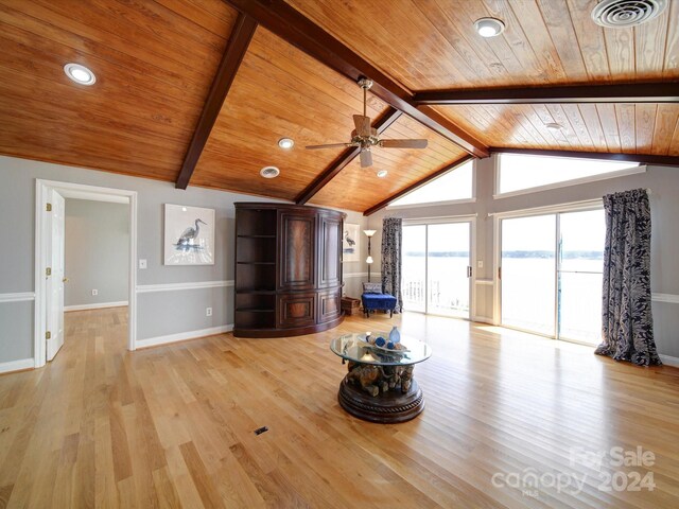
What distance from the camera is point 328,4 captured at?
6.37 ft

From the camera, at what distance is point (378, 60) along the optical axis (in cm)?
254

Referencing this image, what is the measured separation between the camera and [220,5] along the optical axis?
2049mm

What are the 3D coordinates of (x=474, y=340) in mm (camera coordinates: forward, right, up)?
(4191, 2093, -1338)

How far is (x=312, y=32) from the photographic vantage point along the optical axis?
219 centimetres

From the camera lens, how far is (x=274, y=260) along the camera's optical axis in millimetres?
4547

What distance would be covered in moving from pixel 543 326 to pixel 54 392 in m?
6.42

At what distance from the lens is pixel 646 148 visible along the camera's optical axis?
3.20 meters

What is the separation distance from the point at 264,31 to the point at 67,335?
5.22m

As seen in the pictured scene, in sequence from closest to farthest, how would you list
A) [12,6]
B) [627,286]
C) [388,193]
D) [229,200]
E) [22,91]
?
[12,6] → [22,91] → [627,286] → [229,200] → [388,193]

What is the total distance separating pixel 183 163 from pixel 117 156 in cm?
70

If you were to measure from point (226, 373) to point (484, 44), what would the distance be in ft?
12.7

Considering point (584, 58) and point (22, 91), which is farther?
point (22, 91)

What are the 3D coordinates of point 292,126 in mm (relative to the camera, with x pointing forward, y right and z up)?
(3447, -601, 1627)

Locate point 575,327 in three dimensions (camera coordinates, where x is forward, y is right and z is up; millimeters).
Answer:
(4168, 3631, -1118)

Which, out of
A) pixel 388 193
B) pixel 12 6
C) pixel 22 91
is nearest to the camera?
pixel 12 6

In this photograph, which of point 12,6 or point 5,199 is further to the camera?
point 5,199

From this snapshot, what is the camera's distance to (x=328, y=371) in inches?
122

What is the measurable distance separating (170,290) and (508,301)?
224 inches

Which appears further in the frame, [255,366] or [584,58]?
[255,366]

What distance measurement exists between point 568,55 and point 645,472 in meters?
2.88

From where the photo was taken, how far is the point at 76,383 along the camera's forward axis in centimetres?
277

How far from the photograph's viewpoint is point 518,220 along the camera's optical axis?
483 centimetres
